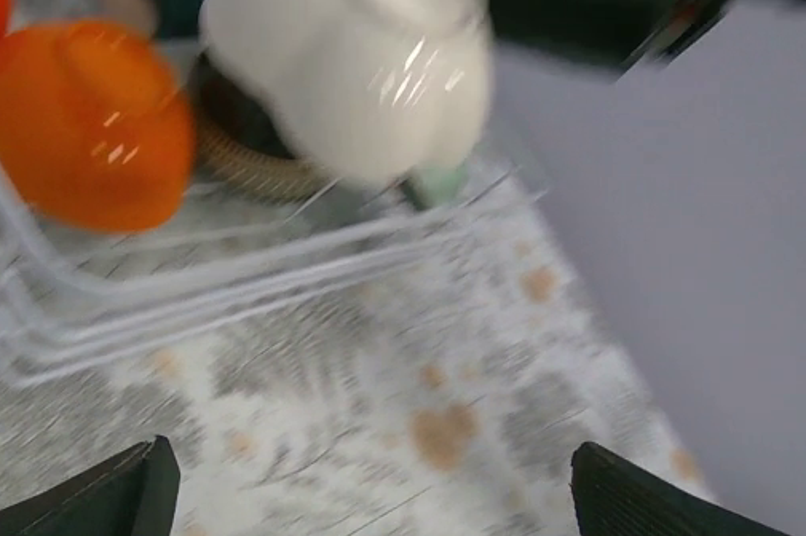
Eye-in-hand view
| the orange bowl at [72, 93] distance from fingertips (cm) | 25.2 |
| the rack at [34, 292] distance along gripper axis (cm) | 15.6 |
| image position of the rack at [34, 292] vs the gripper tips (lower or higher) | higher |
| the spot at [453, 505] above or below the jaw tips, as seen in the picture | below |
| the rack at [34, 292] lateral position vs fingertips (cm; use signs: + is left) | 16.4 |
